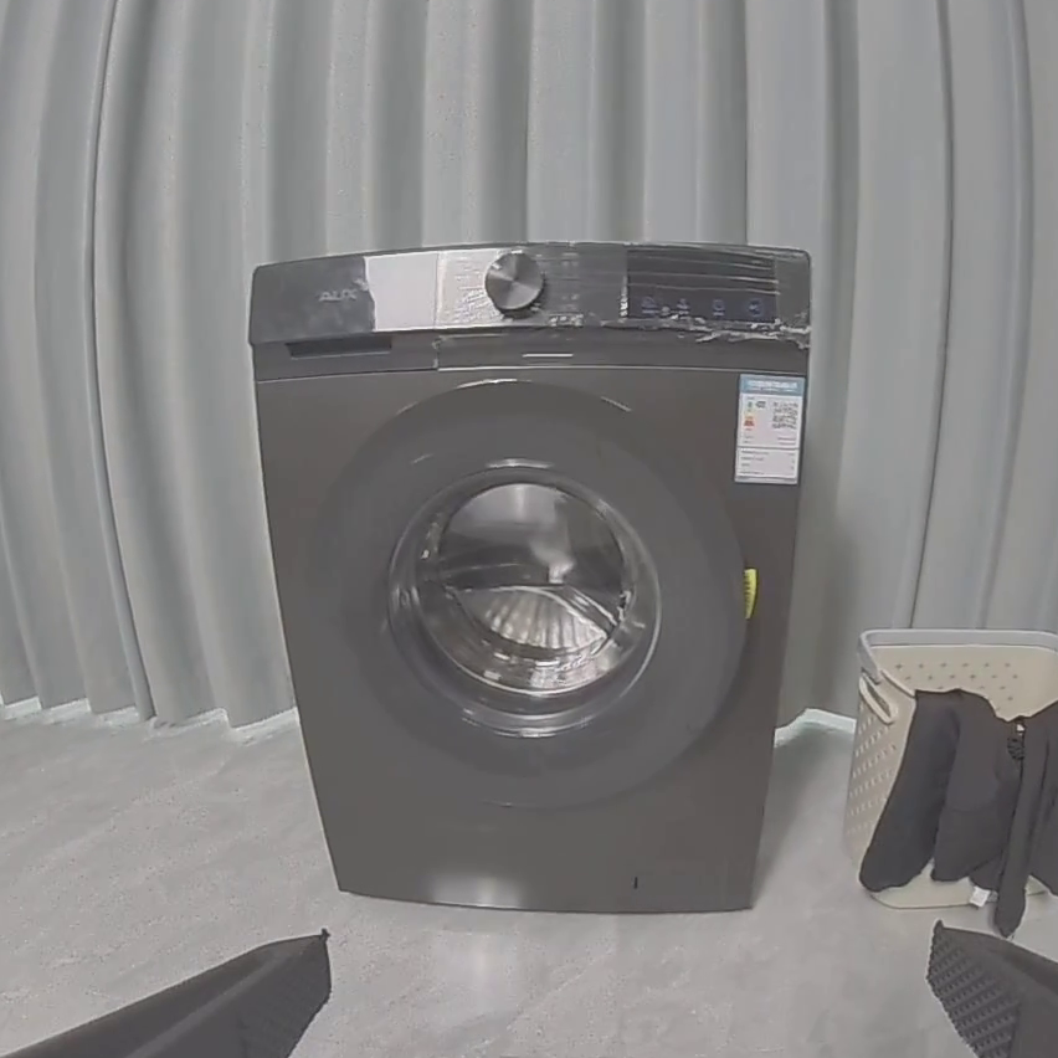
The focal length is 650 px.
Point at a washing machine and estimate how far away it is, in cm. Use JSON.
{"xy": [529, 461], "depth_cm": 64.0}
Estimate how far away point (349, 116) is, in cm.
93.8
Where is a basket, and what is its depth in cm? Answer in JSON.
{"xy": [1026, 673], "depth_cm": 96.3}
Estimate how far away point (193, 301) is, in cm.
103.1
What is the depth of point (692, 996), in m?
0.724
